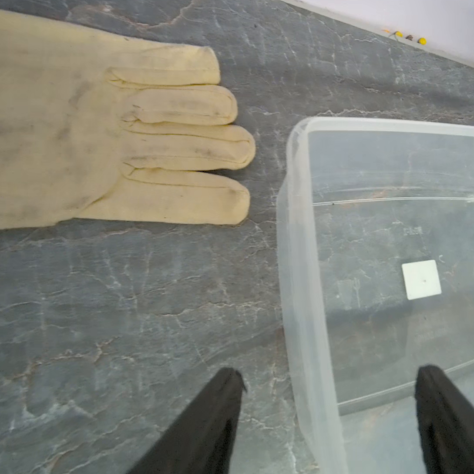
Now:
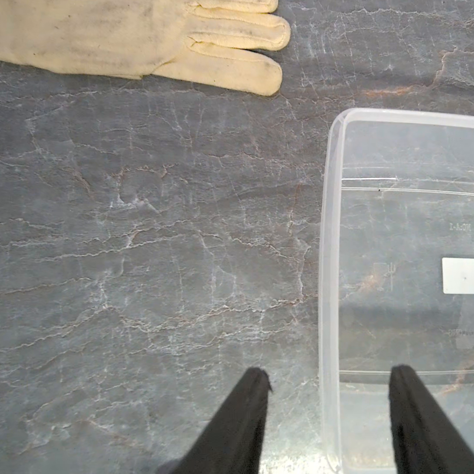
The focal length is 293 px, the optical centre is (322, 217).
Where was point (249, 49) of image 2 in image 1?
[207, 171]
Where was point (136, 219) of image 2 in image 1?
[56, 437]
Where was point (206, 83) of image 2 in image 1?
[153, 221]
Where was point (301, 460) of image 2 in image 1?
out of view
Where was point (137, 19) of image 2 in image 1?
[46, 144]
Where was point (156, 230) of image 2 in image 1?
[90, 444]
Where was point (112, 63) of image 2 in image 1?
[9, 214]
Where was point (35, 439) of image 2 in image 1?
out of view
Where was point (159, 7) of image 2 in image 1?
[79, 126]
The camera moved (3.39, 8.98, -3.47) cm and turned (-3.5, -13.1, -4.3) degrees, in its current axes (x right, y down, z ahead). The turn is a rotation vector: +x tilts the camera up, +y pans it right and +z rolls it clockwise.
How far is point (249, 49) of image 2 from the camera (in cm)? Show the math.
In image 1: (207, 171)
Lens distortion: small, but non-square pixels can throw off triangulation
Depth ≈ 26.4 cm
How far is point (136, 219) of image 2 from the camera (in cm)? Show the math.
In image 1: (56, 437)
Lens distortion: small, but non-square pixels can throw off triangulation
Depth ≈ 22.9 cm
